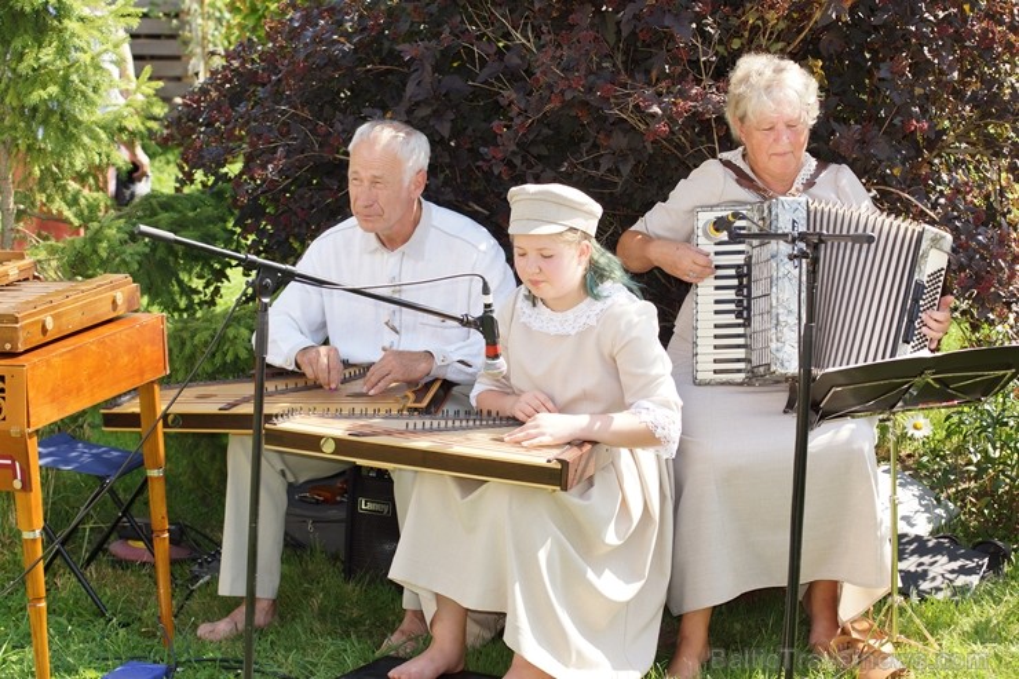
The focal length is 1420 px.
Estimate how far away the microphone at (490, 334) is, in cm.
373.8
